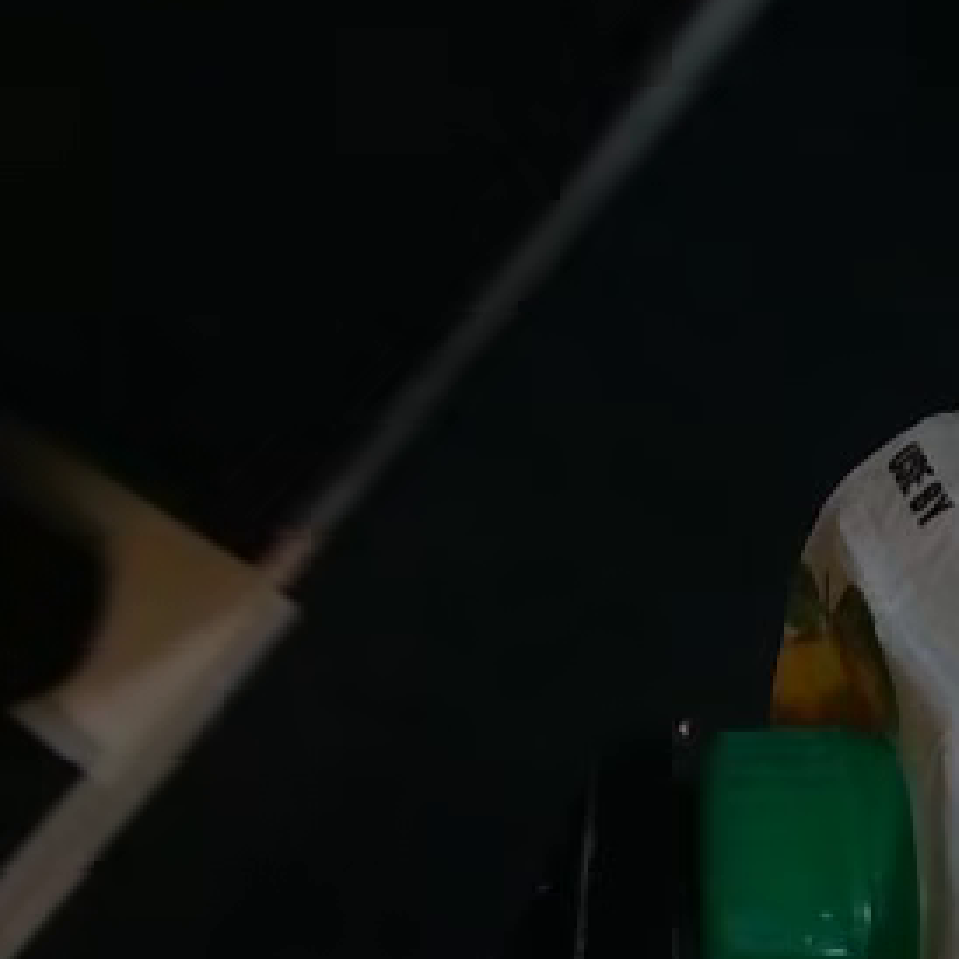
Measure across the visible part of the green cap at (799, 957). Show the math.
Physical span: about 1.3 cm
Opposite edges: (698, 957), (922, 957)
Apparent span = 922 - 698 = 224 px
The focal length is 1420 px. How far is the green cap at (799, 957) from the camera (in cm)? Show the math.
Distance from the camera = focal length * physical span / apparent span = 1420 * 1.3 / 224 = 8.2 cm
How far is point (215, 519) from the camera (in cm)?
71.9
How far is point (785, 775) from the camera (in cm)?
8.9
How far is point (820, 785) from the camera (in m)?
0.09
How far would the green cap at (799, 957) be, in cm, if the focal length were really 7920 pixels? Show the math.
Distance from the camera = focal length * physical span / apparent span = 7920 * 1.3 / 224 = 46.0 cm
